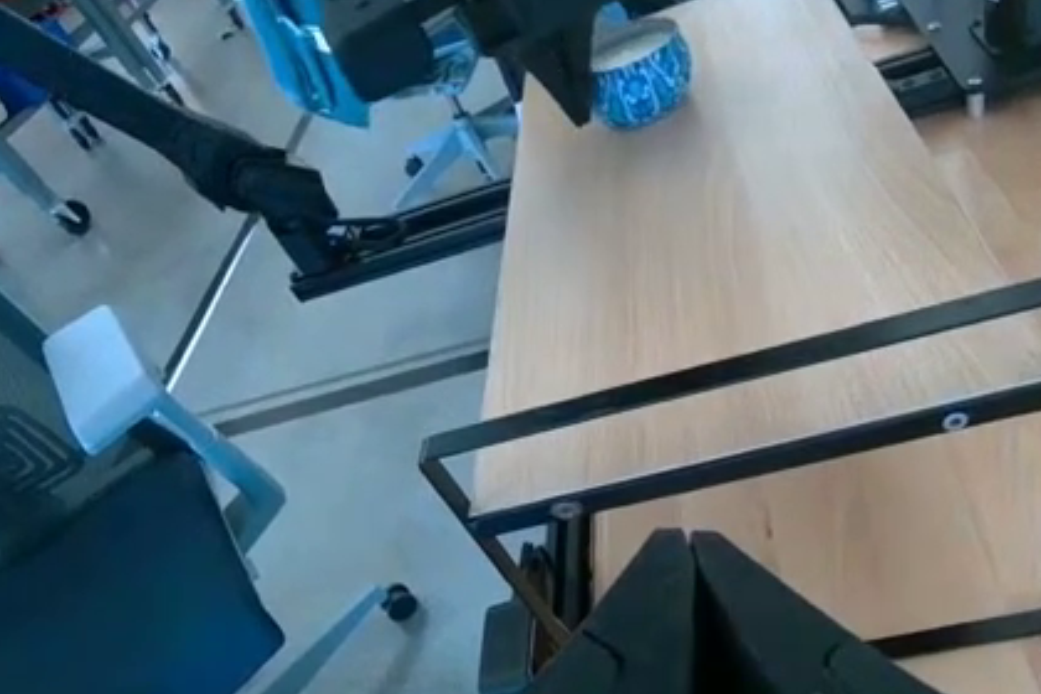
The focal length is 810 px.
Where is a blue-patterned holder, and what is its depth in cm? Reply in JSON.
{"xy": [640, 87], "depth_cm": 42.2}
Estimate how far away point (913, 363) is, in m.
0.259
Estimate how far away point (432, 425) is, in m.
1.885
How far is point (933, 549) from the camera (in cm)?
37.6
